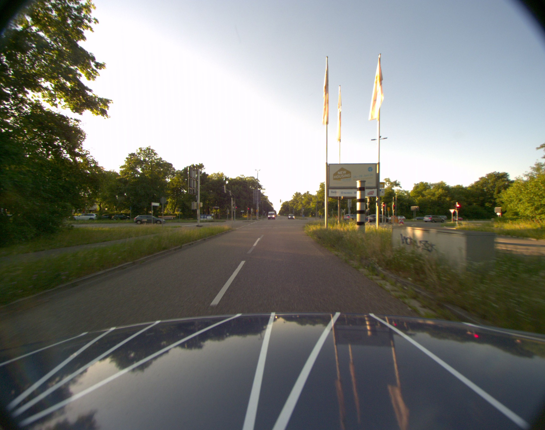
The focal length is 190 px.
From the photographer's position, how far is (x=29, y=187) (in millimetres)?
8320

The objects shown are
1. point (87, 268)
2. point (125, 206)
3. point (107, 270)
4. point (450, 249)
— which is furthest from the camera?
point (125, 206)

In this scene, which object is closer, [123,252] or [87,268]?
[87,268]

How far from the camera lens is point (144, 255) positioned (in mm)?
7038

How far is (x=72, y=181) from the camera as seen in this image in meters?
13.0

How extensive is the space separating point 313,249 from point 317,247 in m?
0.56

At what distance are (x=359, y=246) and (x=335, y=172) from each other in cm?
705

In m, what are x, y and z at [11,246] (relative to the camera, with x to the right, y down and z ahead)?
(-11.76, 1.31, 8.58)

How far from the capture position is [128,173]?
41.5 meters

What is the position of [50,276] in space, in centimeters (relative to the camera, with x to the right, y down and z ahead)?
(-493, 132, 424)

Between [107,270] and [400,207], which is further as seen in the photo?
[400,207]

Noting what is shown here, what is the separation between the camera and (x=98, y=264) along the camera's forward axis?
5318 millimetres

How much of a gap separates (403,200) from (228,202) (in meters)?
70.6

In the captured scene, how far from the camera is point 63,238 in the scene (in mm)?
9398

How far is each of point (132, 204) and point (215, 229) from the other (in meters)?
42.1

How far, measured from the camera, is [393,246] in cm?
543

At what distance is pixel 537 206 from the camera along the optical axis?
20181 millimetres

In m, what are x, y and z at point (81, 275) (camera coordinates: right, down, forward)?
(-4.76, 1.45, 4.75)

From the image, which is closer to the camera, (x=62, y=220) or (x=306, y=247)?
(x=306, y=247)

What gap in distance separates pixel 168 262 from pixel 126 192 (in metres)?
46.6

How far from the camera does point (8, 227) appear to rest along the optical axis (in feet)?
30.0

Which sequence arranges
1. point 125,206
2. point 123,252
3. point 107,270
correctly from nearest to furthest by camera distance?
1. point 107,270
2. point 123,252
3. point 125,206

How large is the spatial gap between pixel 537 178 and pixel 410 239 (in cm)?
3147
